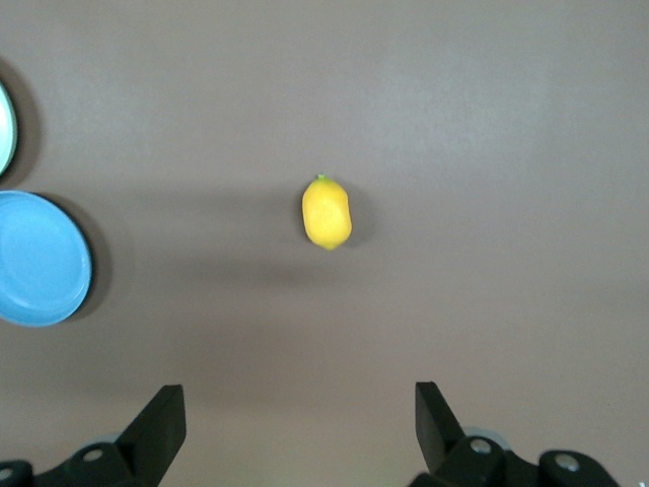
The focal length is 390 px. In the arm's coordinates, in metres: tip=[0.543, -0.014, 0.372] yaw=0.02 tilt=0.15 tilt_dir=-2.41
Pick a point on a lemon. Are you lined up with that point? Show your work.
Lemon: pixel (326, 202)
Where the gripper would land: (345, 238)
Error right in the image ~ -0.021 m
Error up in the image ~ 0.044 m
Image right, in the arm's axes = (cos(yaw), sin(yaw)) = (cos(0.02), sin(0.02)) = (1.000, 0.020)
Image up, in the arm's axes = (-sin(yaw), cos(yaw)) = (-0.020, 1.000)
Move = error right * image right + error up * image up = -0.021 * (1.000, 0.020) + 0.044 * (-0.020, 1.000) = (-0.022, 0.044) m
Target = tip + move = (0.543, -0.014) + (-0.022, 0.044) = (0.521, 0.030) m
Length of the move = sqrt((-0.022)**2 + 0.044**2) = 0.049 m
Lined up (within 0.02 m)? 0.049 >= 0.02, so no
